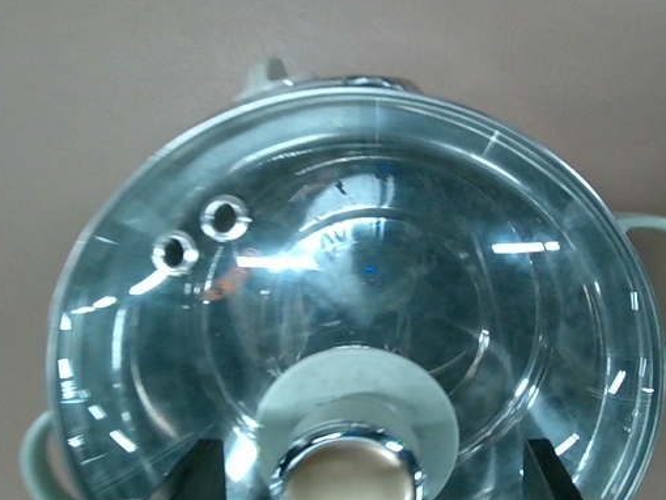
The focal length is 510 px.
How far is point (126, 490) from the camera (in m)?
0.192
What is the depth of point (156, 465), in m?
0.200
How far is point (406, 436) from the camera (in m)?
0.148
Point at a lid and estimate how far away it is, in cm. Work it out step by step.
Position in the image: (334, 214)
Endpoints: (52, 321), (657, 321)
Apparent size = 657 - 52 = 605 px
True size: about 21.8 cm
Distance from the camera = focal length * true size / apparent size = 510 * 21.8 / 605 = 18.4 cm
